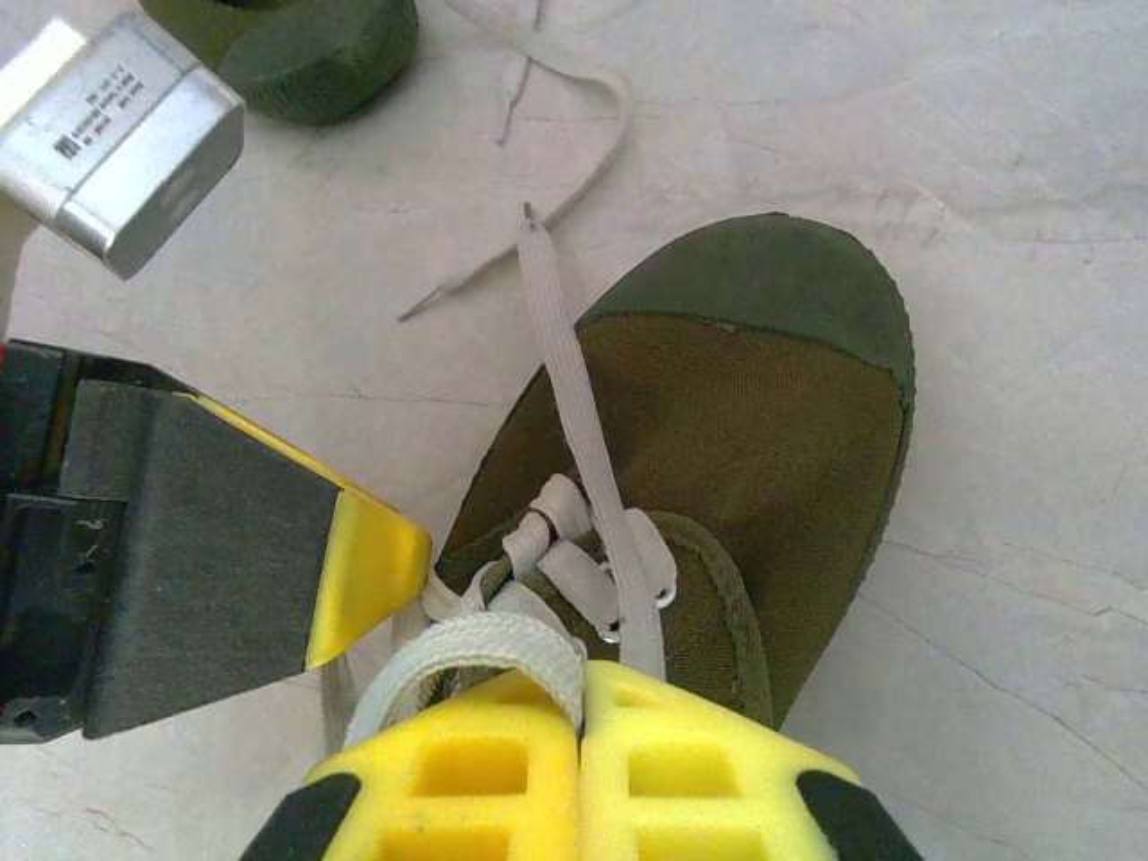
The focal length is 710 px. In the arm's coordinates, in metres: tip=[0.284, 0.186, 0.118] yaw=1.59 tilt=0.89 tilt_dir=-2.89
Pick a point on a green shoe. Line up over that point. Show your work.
Green shoe: at (750, 350)
Spot straight below the gripper: (576, 698)
Error right in the image ≈ 0.028 m
Error up in the image ≈ 0.082 m
Image right, in the arm's axes = (cos(yaw), sin(yaw)) = (cos(1.59), sin(1.59)) = (-0.019, 1.000)
Image up, in the arm's axes = (-sin(yaw), cos(yaw)) = (-1.000, -0.019)
Move = error right × image right + error up × image up = 0.028 × (-0.019, 1.000) + 0.082 × (-1.000, -0.019) = (-0.083, 0.026) m
Goal = tip + move = (0.284, 0.186) + (-0.083, 0.026) = (0.201, 0.212) m
Distance to move = √((-0.083)² + 0.026²) = 0.087 m
Lined up before the move (within 0.02 m)? 0.087 ≥ 0.02, so no
